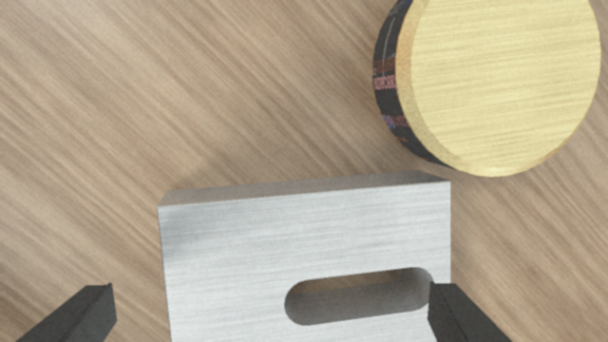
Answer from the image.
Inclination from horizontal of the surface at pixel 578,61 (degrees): 0
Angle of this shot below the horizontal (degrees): 77
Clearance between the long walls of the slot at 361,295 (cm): 1.9
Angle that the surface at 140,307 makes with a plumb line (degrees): 90
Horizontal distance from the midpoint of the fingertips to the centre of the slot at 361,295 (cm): 4.1
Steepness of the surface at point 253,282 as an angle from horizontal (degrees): 0
